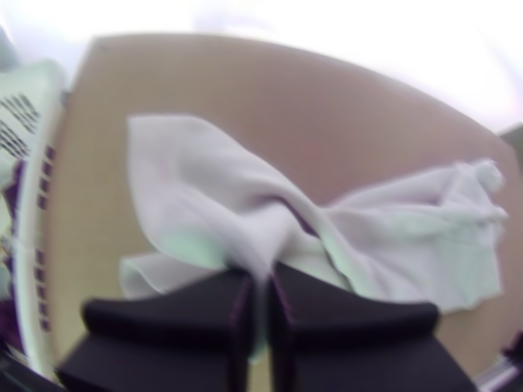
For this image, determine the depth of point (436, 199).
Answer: 29.6 cm.
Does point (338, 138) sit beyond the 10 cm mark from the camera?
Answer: Yes.
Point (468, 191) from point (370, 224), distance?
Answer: 21.2 cm.
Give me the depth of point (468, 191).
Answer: 29.9 cm.
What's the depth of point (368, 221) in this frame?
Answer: 26.5 cm.
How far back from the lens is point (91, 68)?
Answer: 23.0 cm.
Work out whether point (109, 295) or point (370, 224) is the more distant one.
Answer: Point (370, 224).
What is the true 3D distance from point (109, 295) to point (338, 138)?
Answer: 30.5 cm.
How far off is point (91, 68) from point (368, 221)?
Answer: 38.4 cm.
